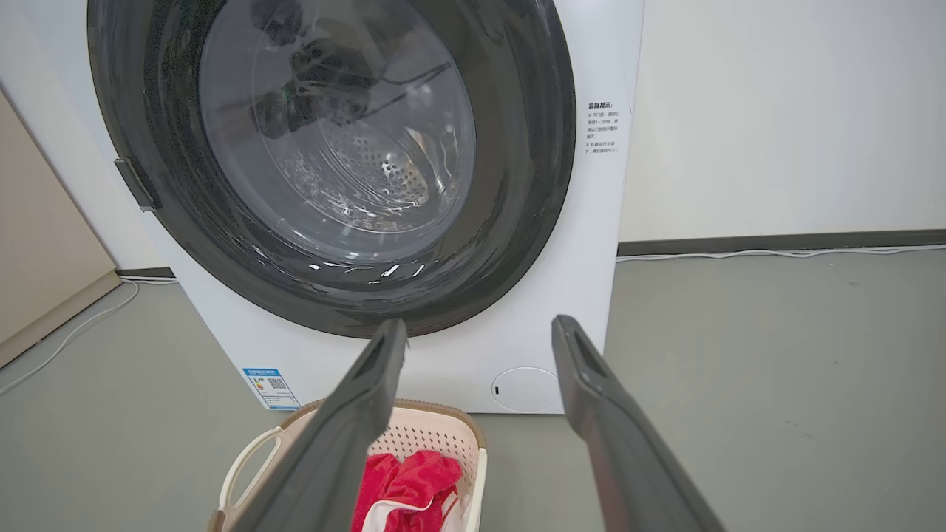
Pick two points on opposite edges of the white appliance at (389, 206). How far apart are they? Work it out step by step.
Actual size ≈ 52.4 cm
Edge pixels: (141, 206), (620, 206)
Size in pixels = 620 - 141 = 479 px
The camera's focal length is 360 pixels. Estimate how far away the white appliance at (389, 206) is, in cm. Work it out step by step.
Distance = focal length * actual size / size in pixels = 360 * 52.4 / 479 = 39.4 cm
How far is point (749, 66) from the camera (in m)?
0.665
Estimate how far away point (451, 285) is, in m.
0.428
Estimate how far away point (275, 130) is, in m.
0.395
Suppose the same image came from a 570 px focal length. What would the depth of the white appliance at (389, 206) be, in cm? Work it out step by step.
Distance = focal length * actual size / size in pixels = 570 * 52.4 / 479 = 62.4 cm
